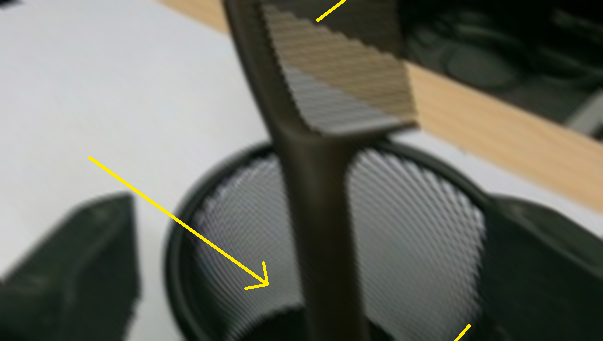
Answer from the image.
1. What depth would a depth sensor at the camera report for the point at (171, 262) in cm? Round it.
12
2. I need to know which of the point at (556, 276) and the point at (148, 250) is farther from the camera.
point at (148, 250)
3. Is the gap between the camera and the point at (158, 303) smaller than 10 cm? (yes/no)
no
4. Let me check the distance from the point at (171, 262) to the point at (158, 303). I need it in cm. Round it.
12
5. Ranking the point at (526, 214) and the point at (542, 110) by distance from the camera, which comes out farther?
point at (542, 110)
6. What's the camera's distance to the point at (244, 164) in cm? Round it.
15
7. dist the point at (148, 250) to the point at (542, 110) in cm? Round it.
155
